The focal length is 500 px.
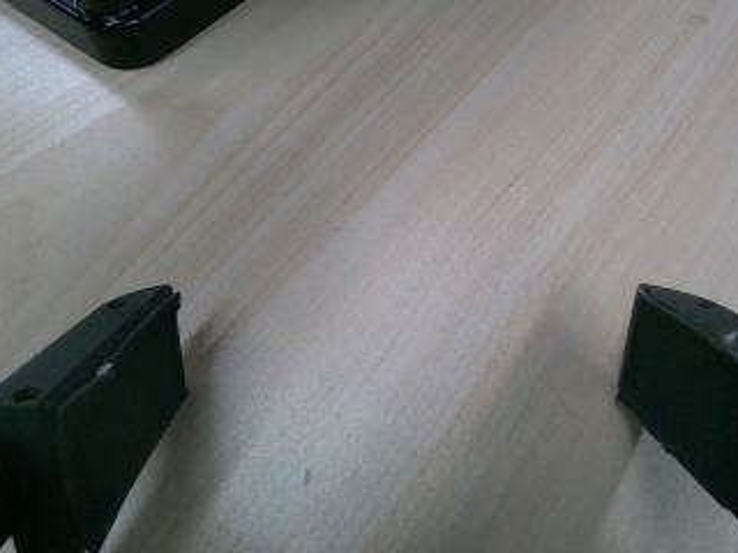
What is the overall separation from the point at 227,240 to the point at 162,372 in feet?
0.14

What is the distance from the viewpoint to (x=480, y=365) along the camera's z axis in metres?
0.10

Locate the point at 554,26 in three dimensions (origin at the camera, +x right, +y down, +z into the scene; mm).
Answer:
(56, -76, 153)

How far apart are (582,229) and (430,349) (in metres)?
0.05

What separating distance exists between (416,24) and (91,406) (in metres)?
0.14

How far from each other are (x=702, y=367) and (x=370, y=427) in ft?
0.18

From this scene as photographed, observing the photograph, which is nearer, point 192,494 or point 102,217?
point 192,494

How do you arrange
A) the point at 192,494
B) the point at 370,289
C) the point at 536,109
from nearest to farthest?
1. the point at 192,494
2. the point at 370,289
3. the point at 536,109

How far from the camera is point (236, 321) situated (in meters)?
0.11

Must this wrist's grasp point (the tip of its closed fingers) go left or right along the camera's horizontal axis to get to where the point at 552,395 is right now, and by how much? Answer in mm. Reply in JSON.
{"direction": "right", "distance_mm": 31}

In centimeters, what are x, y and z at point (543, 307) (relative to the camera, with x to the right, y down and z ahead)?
(3.8, 0.7, 11.0)

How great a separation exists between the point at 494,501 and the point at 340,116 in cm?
9.8

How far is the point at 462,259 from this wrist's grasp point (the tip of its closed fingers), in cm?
1.9

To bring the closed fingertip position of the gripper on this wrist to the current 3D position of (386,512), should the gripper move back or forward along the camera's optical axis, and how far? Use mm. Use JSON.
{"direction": "back", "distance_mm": 23}

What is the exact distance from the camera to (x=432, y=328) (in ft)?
0.35

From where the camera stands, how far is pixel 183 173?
12.3 centimetres

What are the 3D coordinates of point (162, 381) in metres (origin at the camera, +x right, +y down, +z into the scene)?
(-0.033, 0.017, 0.079)

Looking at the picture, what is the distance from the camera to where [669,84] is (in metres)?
0.14

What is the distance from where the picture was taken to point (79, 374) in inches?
2.39

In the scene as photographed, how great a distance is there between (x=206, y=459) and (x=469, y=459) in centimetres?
5.0

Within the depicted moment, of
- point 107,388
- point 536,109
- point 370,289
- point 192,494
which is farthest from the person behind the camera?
point 536,109

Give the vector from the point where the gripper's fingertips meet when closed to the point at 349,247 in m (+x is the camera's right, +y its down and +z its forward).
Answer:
(-0.011, -0.014, 0.002)

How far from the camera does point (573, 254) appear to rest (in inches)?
4.58

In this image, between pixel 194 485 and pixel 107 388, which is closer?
pixel 107 388

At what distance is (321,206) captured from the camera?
120 mm

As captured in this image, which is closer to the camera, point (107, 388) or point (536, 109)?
point (107, 388)

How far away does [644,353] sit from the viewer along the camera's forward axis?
84 millimetres
